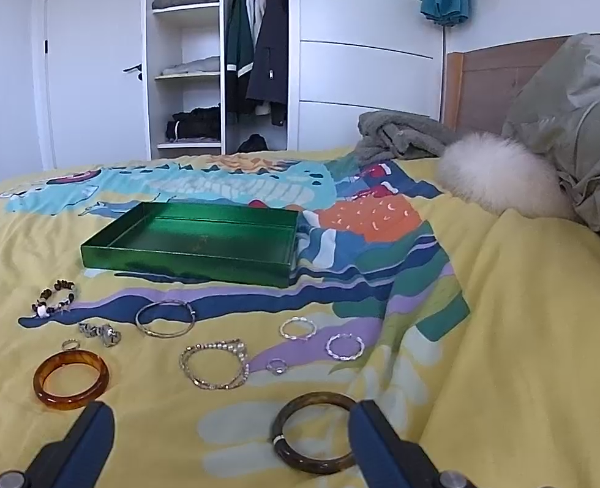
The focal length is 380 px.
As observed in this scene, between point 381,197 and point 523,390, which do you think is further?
point 381,197

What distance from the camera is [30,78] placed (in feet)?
6.73

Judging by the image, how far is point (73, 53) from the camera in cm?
206.2

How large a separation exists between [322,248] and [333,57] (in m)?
1.39

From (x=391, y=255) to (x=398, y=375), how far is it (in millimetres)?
239

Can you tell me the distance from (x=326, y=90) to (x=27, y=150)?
2111 millimetres

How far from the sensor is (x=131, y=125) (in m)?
2.28

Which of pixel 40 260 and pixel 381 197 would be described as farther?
pixel 381 197

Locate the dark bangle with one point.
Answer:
(317,432)

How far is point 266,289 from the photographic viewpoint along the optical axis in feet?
1.52

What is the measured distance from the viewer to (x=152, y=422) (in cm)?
25.2

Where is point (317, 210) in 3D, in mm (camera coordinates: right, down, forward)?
(35, -65, 730)

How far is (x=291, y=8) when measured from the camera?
1.52 m

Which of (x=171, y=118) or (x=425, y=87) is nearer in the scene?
(x=425, y=87)

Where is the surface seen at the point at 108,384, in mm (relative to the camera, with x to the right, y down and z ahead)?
(-173, 125, 291)

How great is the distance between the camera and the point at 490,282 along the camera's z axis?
31.9 cm

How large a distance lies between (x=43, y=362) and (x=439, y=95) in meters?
1.86

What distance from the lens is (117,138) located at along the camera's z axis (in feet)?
7.58
